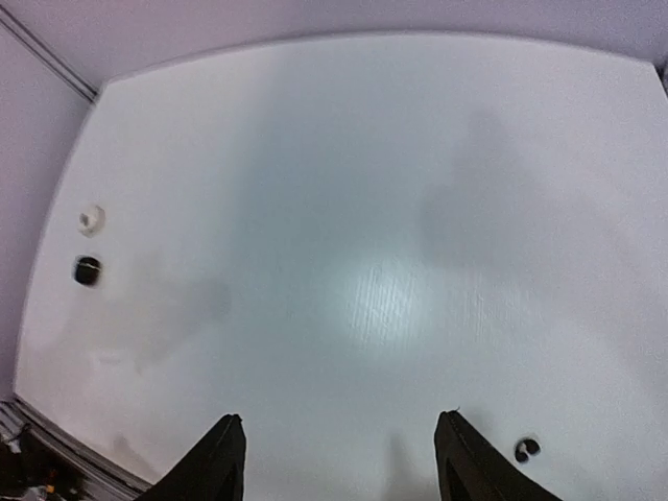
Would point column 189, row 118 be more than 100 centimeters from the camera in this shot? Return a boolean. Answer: false
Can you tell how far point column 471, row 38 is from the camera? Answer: 45.4 centimeters
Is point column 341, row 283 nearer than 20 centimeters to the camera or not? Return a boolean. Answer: false
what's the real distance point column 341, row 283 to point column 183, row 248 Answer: 22.1 centimeters
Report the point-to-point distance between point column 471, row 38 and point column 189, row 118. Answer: 46.5 centimeters
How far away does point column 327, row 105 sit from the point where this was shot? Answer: 46.3 centimeters
